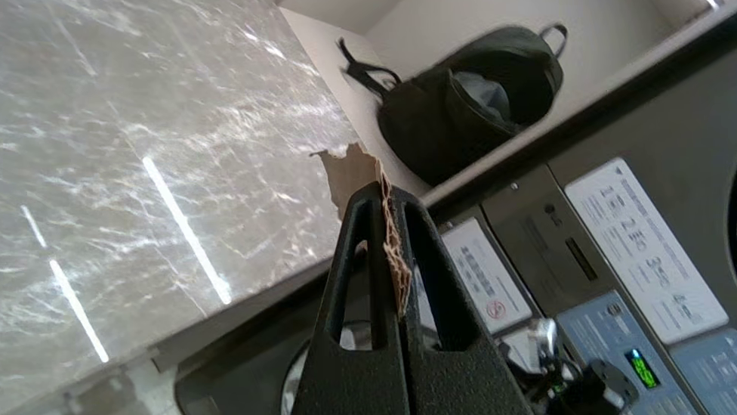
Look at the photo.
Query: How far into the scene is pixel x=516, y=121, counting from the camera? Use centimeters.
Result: 97.3
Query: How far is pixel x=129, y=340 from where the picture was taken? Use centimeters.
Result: 37.2
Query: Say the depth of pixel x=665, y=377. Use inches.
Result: 29.9
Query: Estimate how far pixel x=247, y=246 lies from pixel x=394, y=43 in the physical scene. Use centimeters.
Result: 87.9
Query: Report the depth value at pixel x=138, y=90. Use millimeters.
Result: 535
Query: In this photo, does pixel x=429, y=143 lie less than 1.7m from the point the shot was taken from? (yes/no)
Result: Yes
